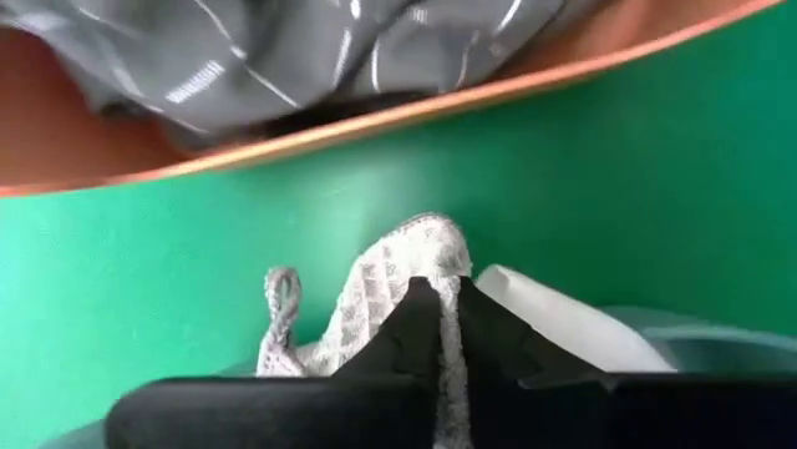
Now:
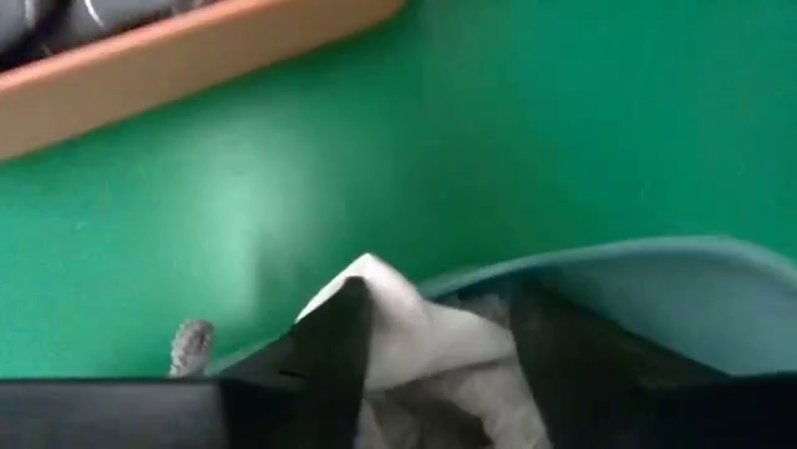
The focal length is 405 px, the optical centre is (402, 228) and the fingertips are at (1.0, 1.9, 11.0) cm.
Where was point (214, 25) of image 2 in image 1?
[477, 100]
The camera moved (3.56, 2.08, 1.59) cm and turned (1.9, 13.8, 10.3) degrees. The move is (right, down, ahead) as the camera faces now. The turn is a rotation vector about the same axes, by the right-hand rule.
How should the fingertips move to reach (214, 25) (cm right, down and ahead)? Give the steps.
Same point in image 1: (477, 100)
Lens distortion: small
Without the rotation = (477, 100) rotated by (-1.9, -13.8, -10.3) degrees = (356, 113)
Parallax in x = 356 - 214 = 142 px
Pixels from centre = 356 - 402 = -46 px
Depth = (focal length * move right - pixels from centre * move ahead) / parallax = (405 * 3.56 - (-46) * 1.59) / 142 = (1441.8 - (-73.14)) / 142 = 1514.94 / 142 = 10.7 cm
Right of the camera = (x - centre x) * depth / focal length = (214 - 402) * 10.7 / 405 = -5.0 cm
Down from the camera = (y - centre y) * depth / focal length = (25 - 228) * 10.7 / 405 = -5.4 cm
From the fingertips = (right, down, depth) - fingertips = (-5.0, -5.4, 10.7) - (1.0, 1.9, 11.0) = (-6.0, -7.3, -0.3) cm
Would closing now pinch that exact spot? no
